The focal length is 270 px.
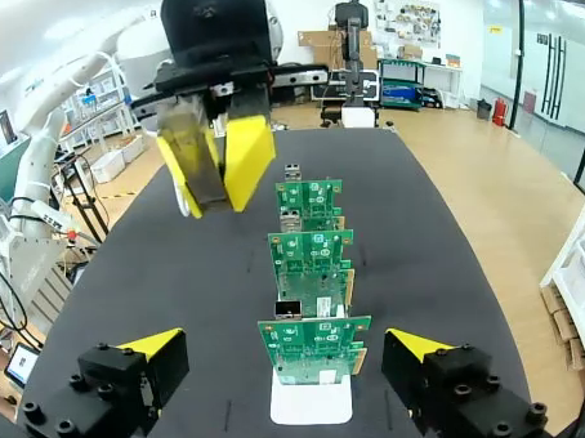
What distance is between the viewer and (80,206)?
1354mm

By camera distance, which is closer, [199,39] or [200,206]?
[200,206]

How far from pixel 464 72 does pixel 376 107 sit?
1961mm

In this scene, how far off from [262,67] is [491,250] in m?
1.656

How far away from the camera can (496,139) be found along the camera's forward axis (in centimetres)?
254.7

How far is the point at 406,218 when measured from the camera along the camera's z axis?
0.433m

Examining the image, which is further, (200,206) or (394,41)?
(394,41)

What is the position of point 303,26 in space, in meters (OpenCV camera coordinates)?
(0.138, -2.587, 2.978)

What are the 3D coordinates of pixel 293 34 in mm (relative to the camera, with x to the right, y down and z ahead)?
(3, -2492, 3048)

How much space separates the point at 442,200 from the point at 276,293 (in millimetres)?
358

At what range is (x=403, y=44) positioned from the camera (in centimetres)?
315.4

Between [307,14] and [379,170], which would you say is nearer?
[379,170]

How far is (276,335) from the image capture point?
156 mm

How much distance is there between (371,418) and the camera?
20.1cm

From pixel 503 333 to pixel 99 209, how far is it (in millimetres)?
2858

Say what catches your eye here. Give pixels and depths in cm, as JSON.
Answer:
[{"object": "module", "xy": [197, 179], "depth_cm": 9.9}]

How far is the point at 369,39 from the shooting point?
9.135 feet

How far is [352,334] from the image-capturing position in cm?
15.3
